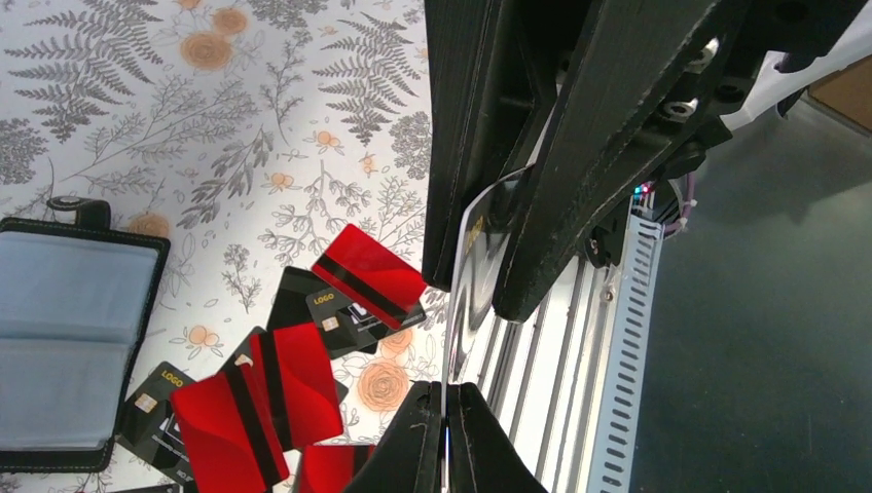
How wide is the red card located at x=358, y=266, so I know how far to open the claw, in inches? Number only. 2.0
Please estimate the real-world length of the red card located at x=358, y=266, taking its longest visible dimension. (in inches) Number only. 3.4
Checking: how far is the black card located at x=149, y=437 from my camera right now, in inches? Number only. 11.4
